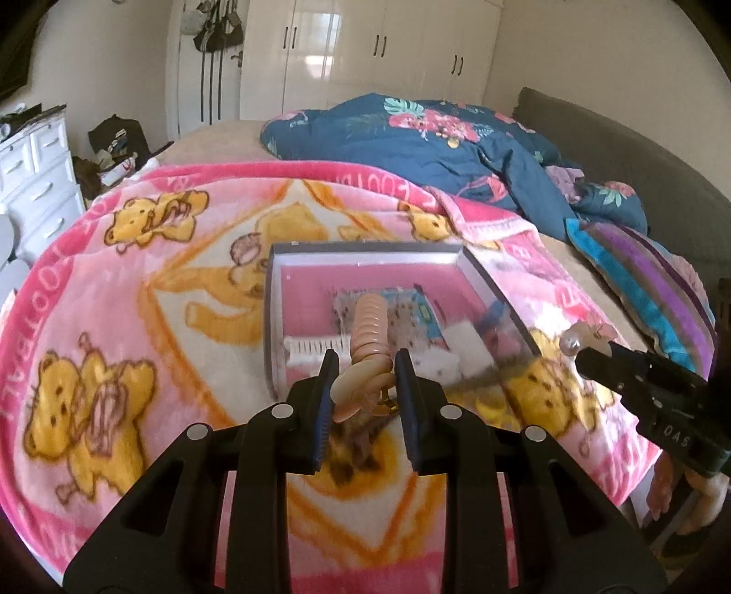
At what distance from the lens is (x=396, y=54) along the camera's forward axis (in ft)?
6.14

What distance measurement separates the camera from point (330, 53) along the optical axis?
178.4 centimetres

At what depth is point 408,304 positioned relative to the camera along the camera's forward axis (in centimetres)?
32.3

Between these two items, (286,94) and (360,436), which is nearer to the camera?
(360,436)

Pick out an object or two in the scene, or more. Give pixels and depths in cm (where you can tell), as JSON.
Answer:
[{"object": "grey box", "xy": [498, 293], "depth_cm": 36.8}, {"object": "pink bear blanket", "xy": [137, 274], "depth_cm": 30.5}, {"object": "peach disc bracelet", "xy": [369, 327]}]

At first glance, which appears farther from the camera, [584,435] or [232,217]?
[232,217]

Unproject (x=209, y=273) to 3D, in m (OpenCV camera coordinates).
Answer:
(-0.214, -0.025, 0.345)

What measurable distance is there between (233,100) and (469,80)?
8.167 ft

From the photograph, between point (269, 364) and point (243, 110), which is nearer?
point (269, 364)

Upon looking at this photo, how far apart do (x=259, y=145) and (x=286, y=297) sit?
31.58 inches

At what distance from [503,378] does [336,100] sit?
2631 millimetres

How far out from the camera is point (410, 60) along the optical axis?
1.92 metres

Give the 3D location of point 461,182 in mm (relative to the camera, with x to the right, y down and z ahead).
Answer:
(240, -272, 637)

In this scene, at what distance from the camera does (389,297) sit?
1.199 ft

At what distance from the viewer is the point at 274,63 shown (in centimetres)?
174.0

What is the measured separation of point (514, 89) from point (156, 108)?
3549 millimetres

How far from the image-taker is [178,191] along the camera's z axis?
18.21 inches

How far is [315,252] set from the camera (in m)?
0.38
